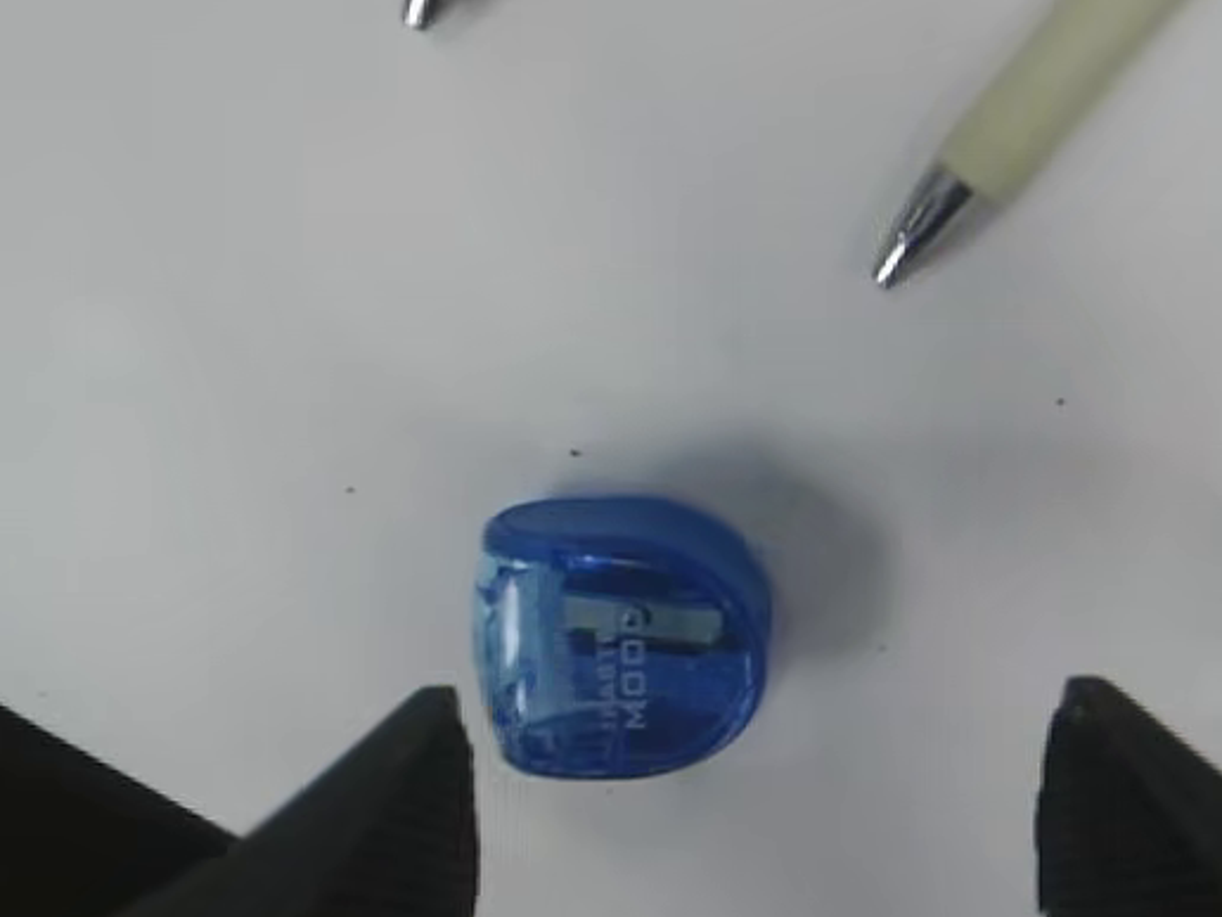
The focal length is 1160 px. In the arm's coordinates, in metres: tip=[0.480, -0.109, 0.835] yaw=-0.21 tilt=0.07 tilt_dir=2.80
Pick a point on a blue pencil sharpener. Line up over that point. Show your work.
Blue pencil sharpener: at (624, 610)
Spot straight below the gripper: (768, 516)
Error right in the picture: about -0.018 m
Error up in the picture: about -0.006 m
Picture right, in the arm's axes = (cos(yaw), sin(yaw)) = (cos(-0.21), sin(-0.21)) = (0.978, -0.208)
Picture up, in the arm's axes = (-sin(yaw), cos(yaw)) = (0.208, 0.978)
Move = error right * picture right + error up * picture up = -0.018 * (0.978, -0.208) + (-0.006) * (0.208, 0.978) = (-0.019, -0.002) m
Target = tip + move = (0.480, -0.109) + (-0.019, -0.002) = (0.461, -0.111) m
Distance to move = sqrt((-0.019)^2 + (-0.002)^2) = 0.019 m
Lined up before the move (within 0.02 m)? 0.019 < 0.02, so yes
